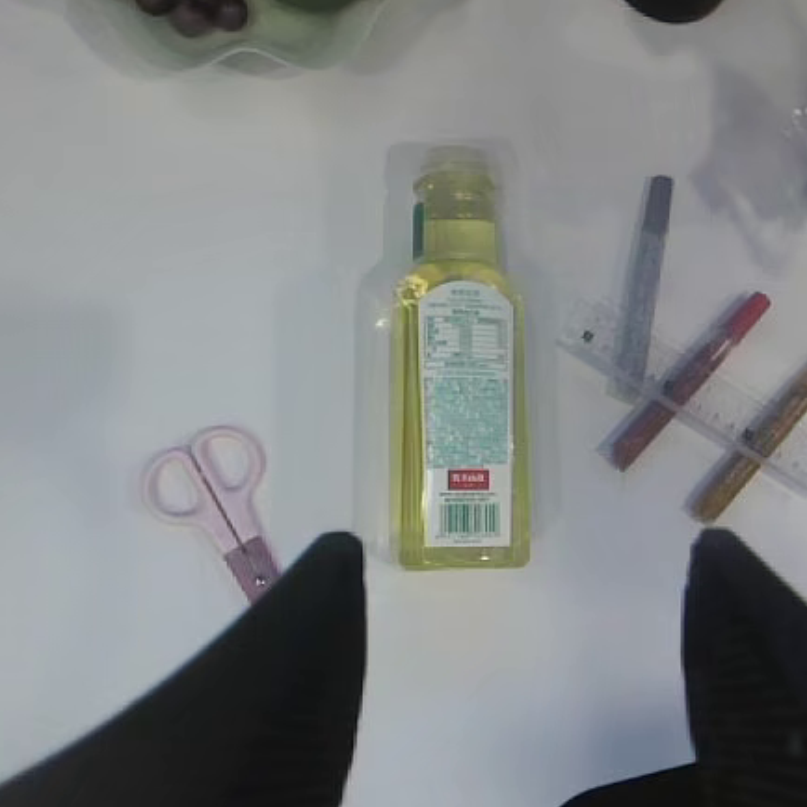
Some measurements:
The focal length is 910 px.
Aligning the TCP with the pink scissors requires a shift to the left.
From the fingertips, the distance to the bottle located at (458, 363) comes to 286 millimetres.
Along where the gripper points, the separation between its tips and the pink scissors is 269 millimetres.
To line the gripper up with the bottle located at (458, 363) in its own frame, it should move 27 millimetres left and 77 millimetres down.
